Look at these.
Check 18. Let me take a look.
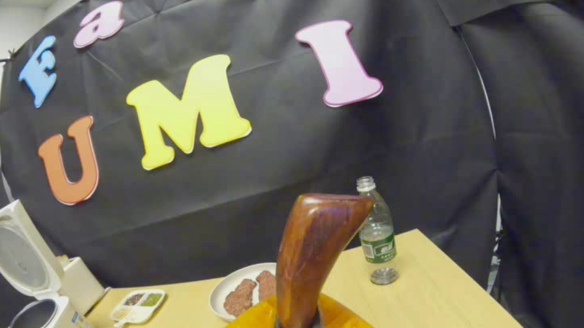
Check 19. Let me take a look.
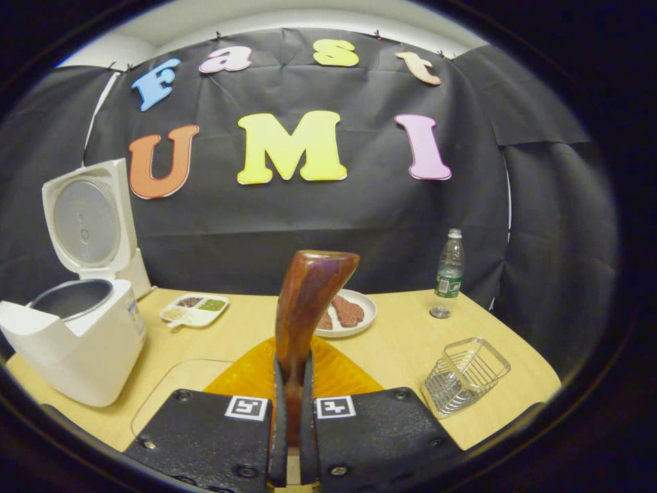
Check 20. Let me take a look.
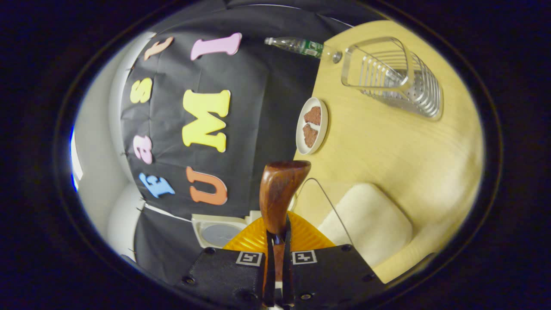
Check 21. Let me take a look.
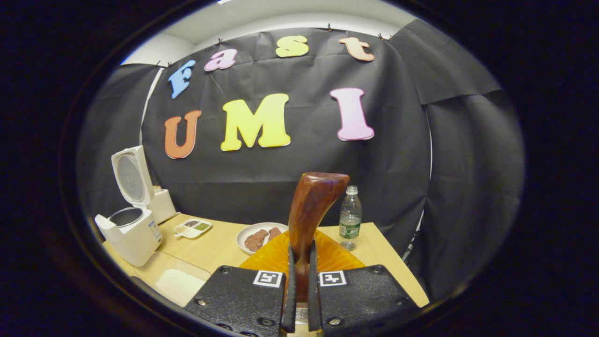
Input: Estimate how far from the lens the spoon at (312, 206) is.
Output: 85mm
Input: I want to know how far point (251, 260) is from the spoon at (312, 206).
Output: 60mm
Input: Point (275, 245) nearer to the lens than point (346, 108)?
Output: yes
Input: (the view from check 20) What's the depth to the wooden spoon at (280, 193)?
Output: 77mm
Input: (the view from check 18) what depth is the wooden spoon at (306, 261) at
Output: 84mm
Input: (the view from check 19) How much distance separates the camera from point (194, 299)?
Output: 511mm
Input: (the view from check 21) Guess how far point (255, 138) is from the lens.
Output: 669mm
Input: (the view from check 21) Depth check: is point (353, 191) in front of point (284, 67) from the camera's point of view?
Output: yes
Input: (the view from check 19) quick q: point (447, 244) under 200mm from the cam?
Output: no
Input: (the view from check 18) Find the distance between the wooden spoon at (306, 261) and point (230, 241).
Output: 683mm
